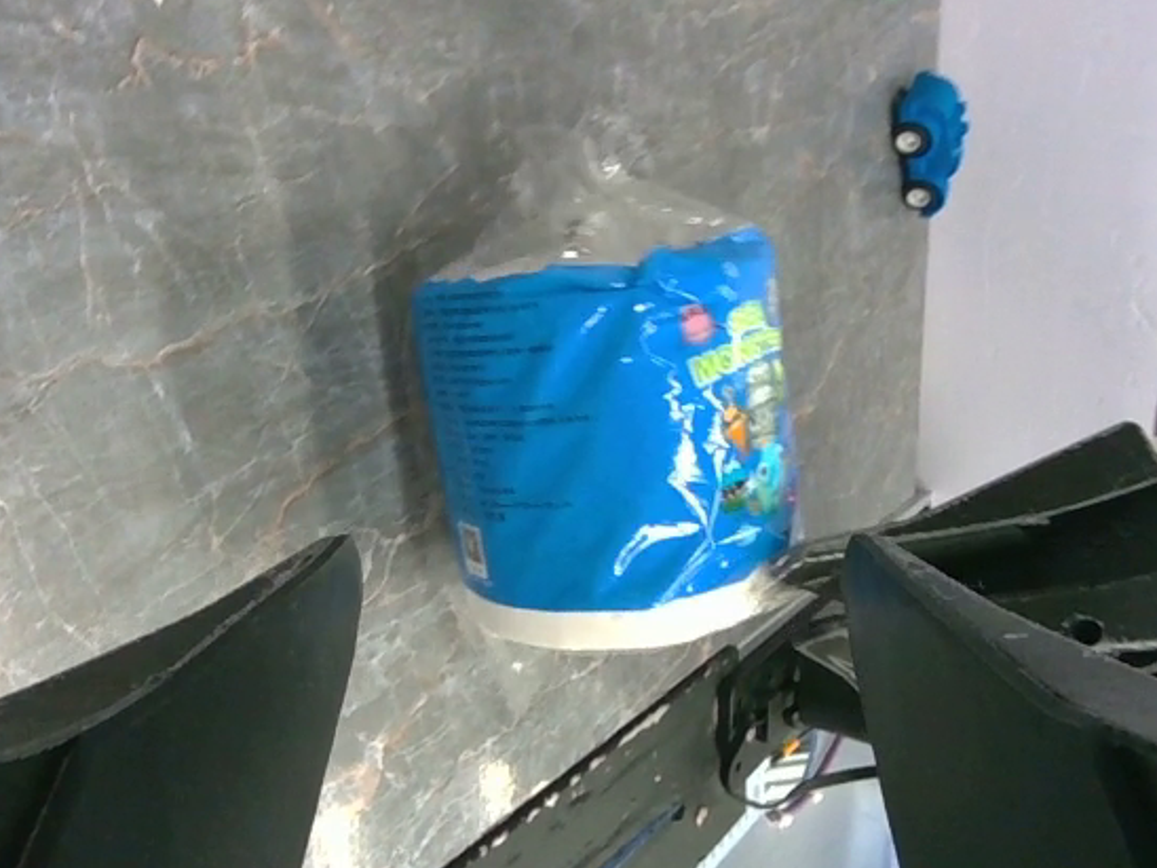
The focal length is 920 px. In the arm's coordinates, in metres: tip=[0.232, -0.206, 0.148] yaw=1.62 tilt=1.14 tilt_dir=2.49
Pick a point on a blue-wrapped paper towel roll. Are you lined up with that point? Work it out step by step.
Blue-wrapped paper towel roll: at (600, 360)
Spot straight below the gripper: (153, 480)
Offset right in the picture ≈ 0.068 m
Offset up in the picture ≈ 0.030 m
Picture right, in the arm's axes = (cos(yaw), sin(yaw)) = (cos(1.62), sin(1.62)) = (-0.049, 0.999)
Picture up, in the arm's axes = (-sin(yaw), cos(yaw)) = (-0.999, -0.049)
Move = offset right * picture right + offset up * picture up = 0.068 * (-0.049, 0.999) + 0.030 * (-0.999, -0.049) = (-0.033, 0.066) m
Target = tip + move = (0.232, -0.206) + (-0.033, 0.066) = (0.199, -0.140) m
Distance to move = sqrt((-0.033)^2 + 0.066^2) = 0.074 m
Lined up (within 0.02 m)? 0.074 >= 0.02, so no
